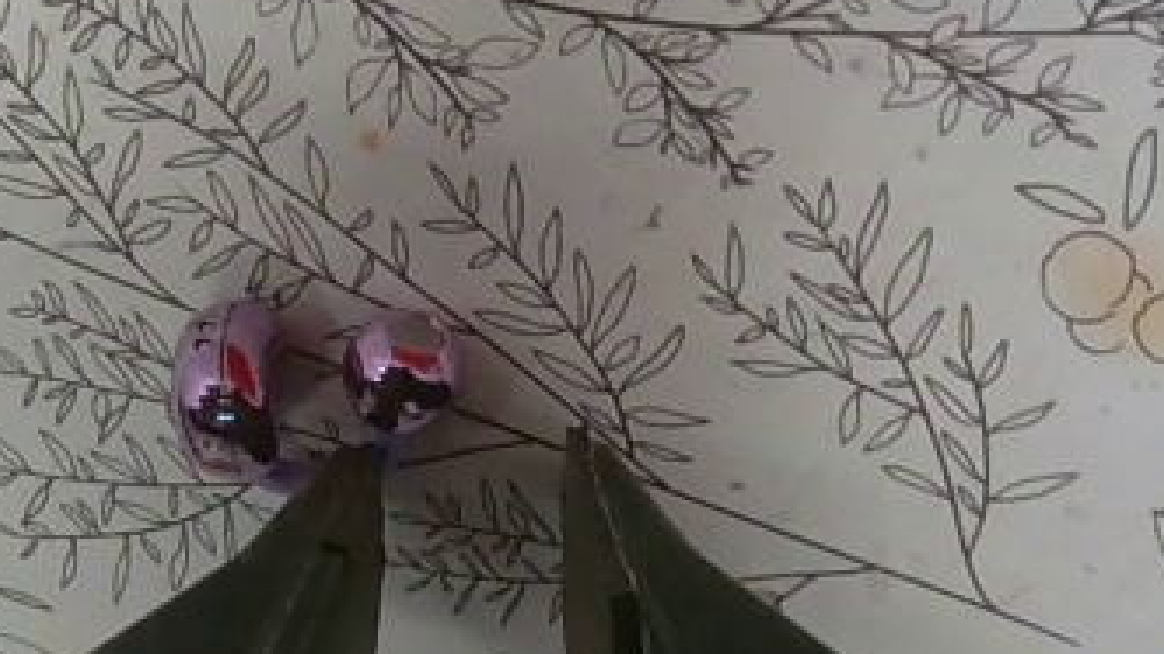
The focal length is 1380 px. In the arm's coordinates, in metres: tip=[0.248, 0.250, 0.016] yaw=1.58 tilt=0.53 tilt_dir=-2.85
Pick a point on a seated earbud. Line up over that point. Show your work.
Seated earbud: pixel (400, 361)
Where the gripper would land: (477, 457)
Error right in the image ≈ -0.007 m
Error up in the image ≈ 0.014 m
Image right, in the arm's axes = (cos(yaw), sin(yaw)) = (cos(1.58), sin(1.58)) = (-0.009, 1.000)
Image up, in the arm's axes = (-sin(yaw), cos(yaw)) = (-1.000, -0.009)
Move = error right · image right + error up · image up = -0.007 · (-0.009, 1.000) + 0.014 · (-1.000, -0.009) = (-0.014, -0.007) m
Goal = tip + move = (0.248, 0.250) + (-0.014, -0.007) = (0.234, 0.243) m
Distance to move = √((-0.014)² + (-0.007)²) = 0.016 m
Lined up already (within 0.02 m)? 0.016 < 0.02, so yes
